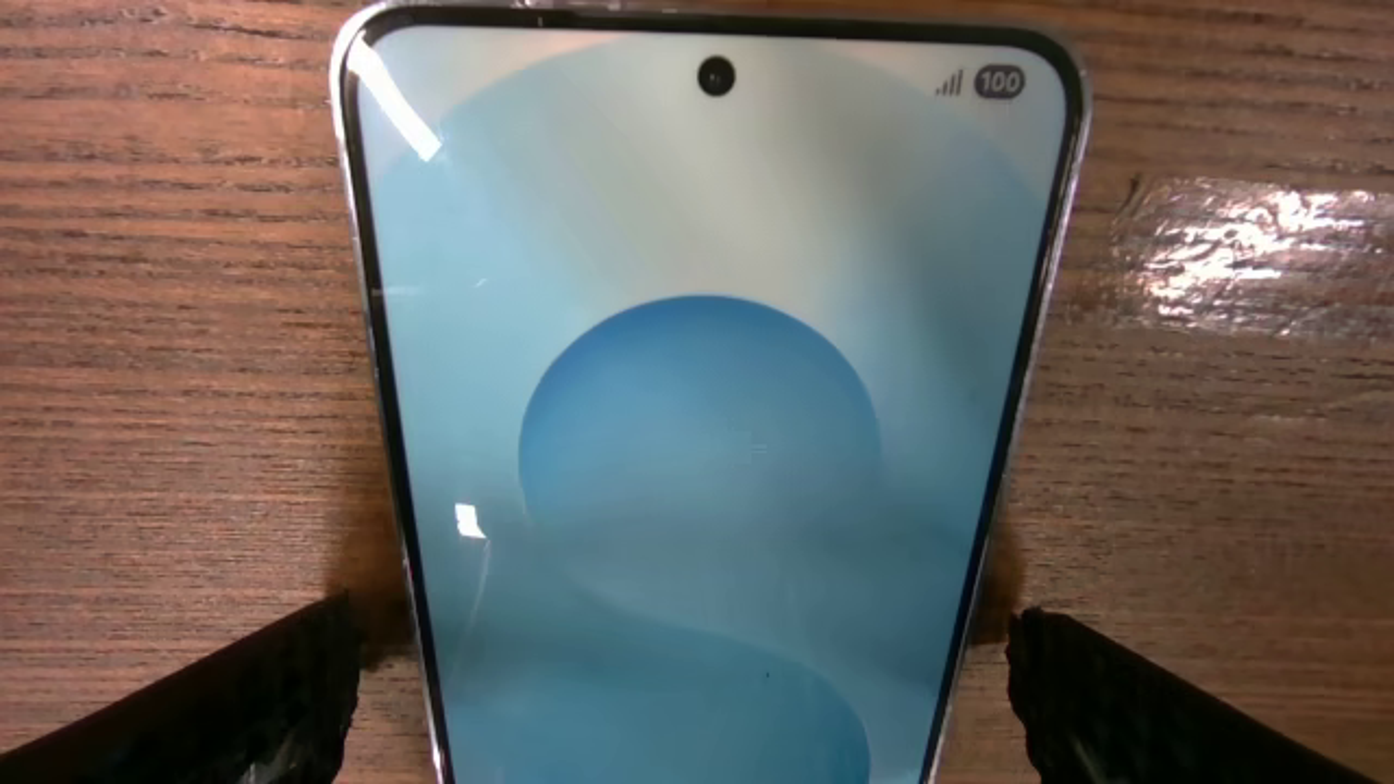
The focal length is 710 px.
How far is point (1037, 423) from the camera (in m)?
0.088
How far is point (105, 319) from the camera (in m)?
0.078
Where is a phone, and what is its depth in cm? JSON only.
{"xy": [708, 216], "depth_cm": 7.3}
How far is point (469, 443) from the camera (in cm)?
8.2
